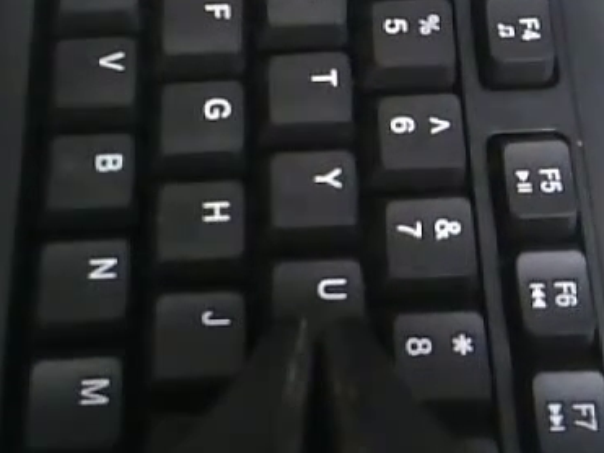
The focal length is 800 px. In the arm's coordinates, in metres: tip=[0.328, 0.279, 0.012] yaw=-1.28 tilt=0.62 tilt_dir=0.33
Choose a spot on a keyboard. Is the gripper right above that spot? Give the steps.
Keyboard: pixel (194, 90)
Where the gripper would land: (317, 417)
Error right in the picture ≈ -0.023 m
Error up in the picture ≈ 0.056 m
Picture right, in the arm's axes = (cos(yaw), sin(yaw)) = (cos(-1.28), sin(-1.28)) = (0.287, -0.958)
Picture up, in the arm's axes = (-sin(yaw), cos(yaw)) = (0.958, 0.287)
Move = error right × picture right + error up × picture up = -0.023 × (0.287, -0.958) + 0.056 × (0.958, 0.287) = (0.047, 0.038) m
New position = tip + move = (0.328, 0.279) + (0.047, 0.038) = (0.375, 0.317) m
Length of the move = √(0.047² + 0.038²) = 0.060 m
Lined up (within 0.02 m)? 0.060 ≥ 0.02, so no
